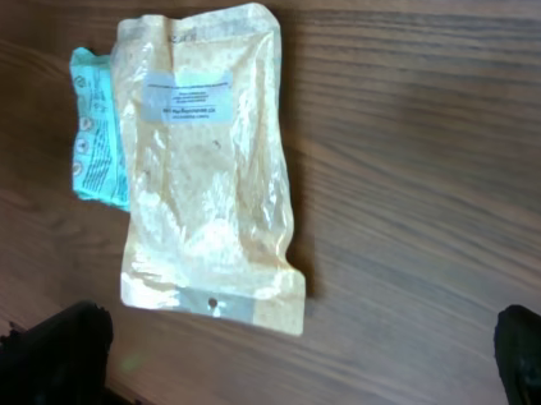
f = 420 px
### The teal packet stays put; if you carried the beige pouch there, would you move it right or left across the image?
left

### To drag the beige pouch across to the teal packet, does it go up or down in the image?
down

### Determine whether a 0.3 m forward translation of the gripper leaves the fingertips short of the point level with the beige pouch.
no

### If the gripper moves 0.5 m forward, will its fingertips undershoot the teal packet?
no

